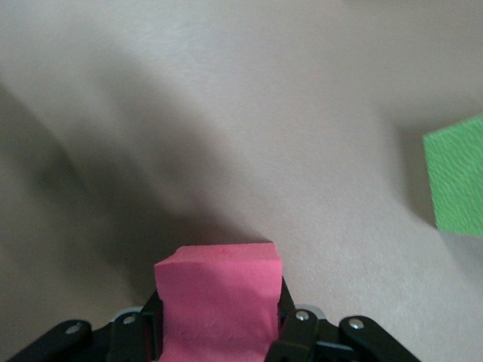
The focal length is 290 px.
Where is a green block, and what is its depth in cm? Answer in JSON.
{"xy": [453, 148], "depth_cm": 15.9}
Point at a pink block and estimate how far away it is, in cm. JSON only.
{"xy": [219, 290], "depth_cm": 12.9}
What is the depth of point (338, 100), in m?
0.192
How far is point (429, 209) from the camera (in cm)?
18.5
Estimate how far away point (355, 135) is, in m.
0.190
